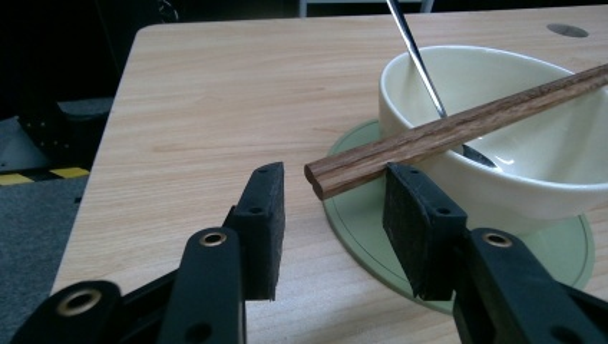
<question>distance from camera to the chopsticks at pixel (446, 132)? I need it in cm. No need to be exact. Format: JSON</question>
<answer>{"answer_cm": 11}</answer>
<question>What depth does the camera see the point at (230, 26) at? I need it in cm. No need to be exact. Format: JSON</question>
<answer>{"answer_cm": 37}</answer>
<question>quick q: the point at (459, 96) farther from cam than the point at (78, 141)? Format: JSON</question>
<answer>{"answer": false}</answer>
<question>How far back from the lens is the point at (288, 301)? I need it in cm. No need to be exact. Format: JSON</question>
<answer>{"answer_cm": 15}</answer>
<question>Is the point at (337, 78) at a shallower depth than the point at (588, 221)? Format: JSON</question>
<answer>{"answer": false}</answer>
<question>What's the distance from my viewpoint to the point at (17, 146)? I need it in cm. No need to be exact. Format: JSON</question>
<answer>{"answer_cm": 107}</answer>
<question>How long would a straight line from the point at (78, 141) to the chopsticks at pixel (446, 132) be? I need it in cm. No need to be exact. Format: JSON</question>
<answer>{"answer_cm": 131}</answer>
